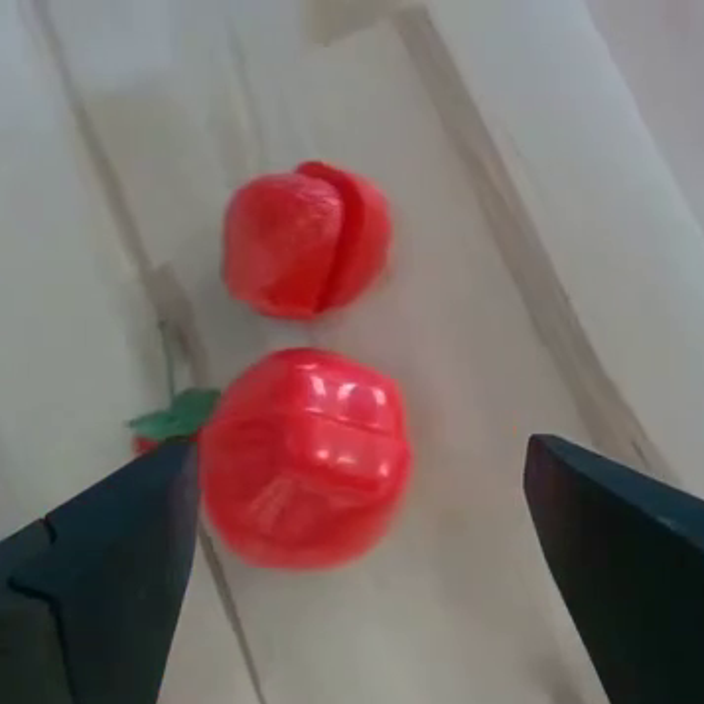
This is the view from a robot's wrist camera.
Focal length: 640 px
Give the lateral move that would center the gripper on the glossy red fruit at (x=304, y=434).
Left: 14 mm
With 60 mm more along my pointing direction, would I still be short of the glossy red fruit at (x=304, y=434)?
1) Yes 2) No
2
